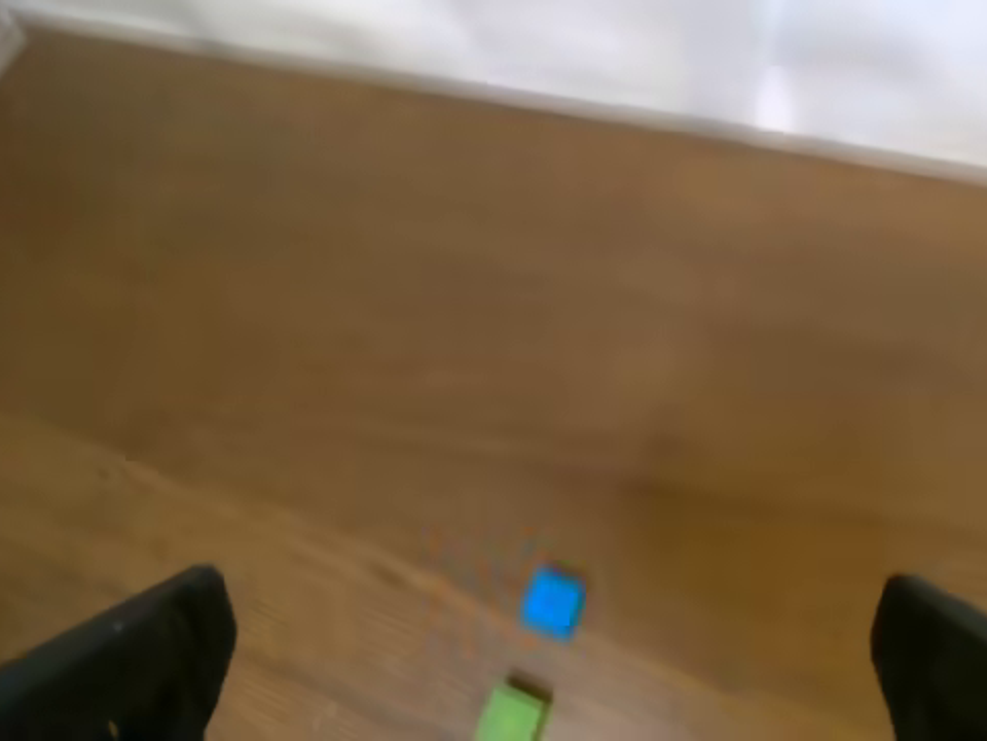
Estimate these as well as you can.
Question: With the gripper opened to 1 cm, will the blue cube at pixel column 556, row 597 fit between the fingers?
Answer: No.

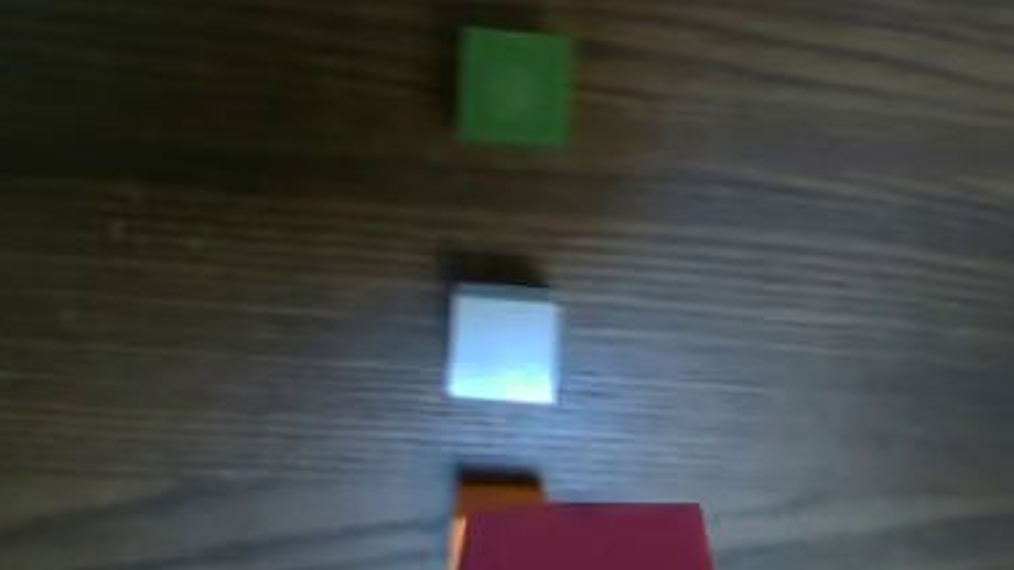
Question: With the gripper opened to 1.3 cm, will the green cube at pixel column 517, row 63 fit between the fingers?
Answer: No.

